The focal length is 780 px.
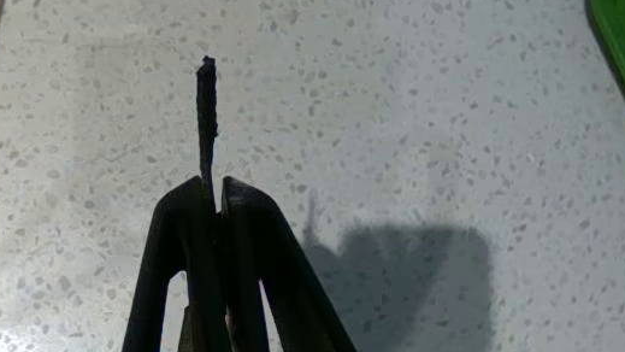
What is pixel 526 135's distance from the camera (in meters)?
0.32

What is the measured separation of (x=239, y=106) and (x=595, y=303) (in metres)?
0.15

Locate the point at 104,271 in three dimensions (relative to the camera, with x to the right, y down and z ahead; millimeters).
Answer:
(-73, 34, 266)

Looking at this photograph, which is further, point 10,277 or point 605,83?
point 605,83

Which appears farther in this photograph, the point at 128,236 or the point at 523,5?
the point at 523,5

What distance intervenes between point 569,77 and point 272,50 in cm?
11.5

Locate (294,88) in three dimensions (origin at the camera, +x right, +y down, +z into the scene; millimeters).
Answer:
(-8, -32, 298)

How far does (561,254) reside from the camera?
1.013 ft

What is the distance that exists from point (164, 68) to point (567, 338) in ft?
0.58

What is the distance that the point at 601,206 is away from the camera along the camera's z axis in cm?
31.7

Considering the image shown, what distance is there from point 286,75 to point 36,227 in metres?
0.11

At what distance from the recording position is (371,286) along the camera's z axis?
0.947ft

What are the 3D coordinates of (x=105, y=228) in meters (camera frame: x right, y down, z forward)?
(-0.074, 0.018, 0.270)

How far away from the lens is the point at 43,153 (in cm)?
27.1

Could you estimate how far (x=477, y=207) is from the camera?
1.002ft

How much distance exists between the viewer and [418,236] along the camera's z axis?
297mm

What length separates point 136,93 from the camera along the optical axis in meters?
0.28

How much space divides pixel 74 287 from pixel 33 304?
0.051 ft

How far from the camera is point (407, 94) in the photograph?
30.9cm

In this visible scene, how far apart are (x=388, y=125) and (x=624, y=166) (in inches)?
3.57
